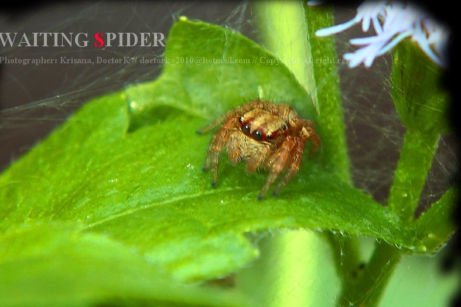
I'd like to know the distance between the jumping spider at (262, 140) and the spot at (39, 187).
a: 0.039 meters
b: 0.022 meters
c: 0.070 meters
b
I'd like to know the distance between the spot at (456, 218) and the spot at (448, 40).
0.014 meters
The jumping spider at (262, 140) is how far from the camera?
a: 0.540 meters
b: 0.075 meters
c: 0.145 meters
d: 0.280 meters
b
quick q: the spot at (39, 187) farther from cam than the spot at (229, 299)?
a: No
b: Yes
b
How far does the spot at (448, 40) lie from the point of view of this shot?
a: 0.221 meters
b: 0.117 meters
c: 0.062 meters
c
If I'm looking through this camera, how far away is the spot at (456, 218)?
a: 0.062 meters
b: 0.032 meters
a
